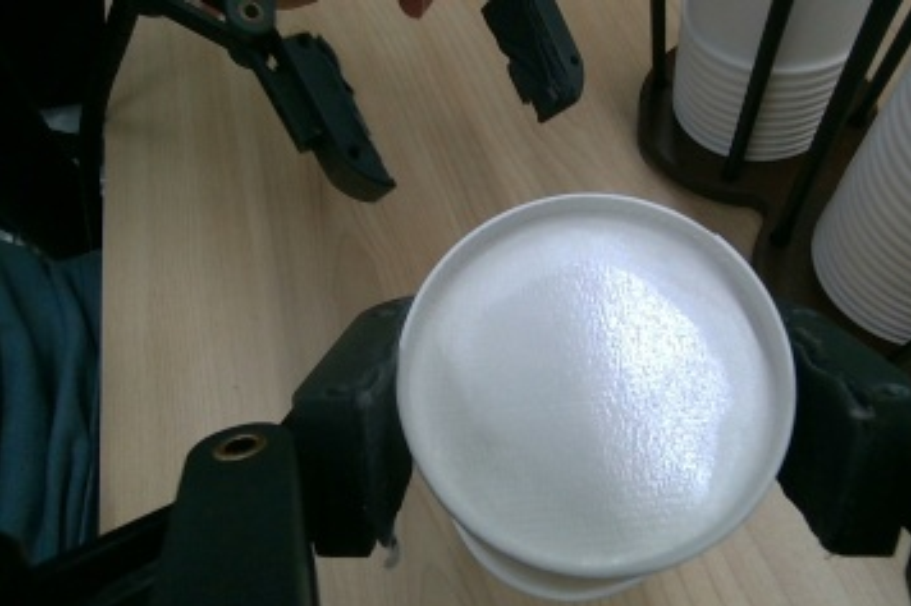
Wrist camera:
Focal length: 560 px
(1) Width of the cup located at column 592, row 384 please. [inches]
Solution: I'd say 2.1 in.
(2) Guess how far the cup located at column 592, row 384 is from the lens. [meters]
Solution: About 0.079 m from the camera.
